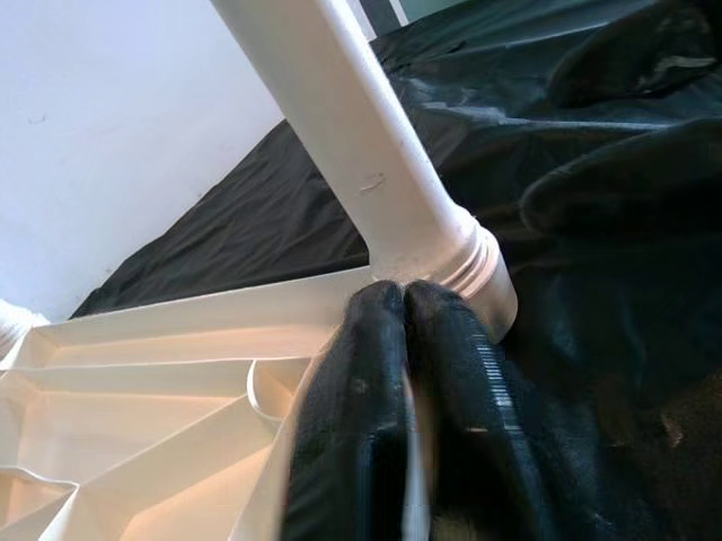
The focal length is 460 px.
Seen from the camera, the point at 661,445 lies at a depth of 5.6in.
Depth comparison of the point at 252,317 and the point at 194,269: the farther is the point at 194,269.
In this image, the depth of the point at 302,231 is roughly 16.4in.
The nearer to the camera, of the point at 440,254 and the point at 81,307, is the point at 440,254.
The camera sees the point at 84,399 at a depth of 14.0in.
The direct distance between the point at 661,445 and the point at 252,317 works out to 8.7in.
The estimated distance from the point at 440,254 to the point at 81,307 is 21.2in.
